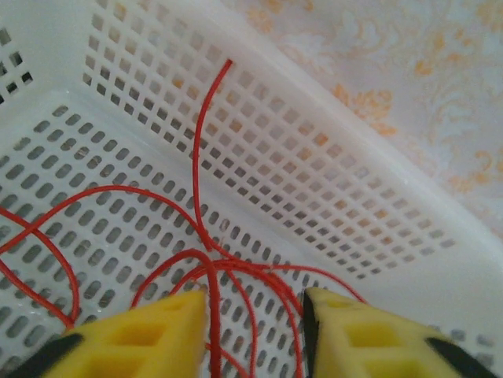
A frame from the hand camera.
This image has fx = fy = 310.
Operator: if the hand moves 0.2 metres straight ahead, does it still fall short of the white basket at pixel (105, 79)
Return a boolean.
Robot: False
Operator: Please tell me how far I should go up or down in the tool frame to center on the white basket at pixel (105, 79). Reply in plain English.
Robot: The up/down move of the end effector in its own frame that lines it up with the white basket at pixel (105, 79) is 0.050 metres up.
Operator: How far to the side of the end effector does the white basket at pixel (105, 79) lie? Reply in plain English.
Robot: The off-center distance of the white basket at pixel (105, 79) from the gripper centerline is 0.094 metres to the left.
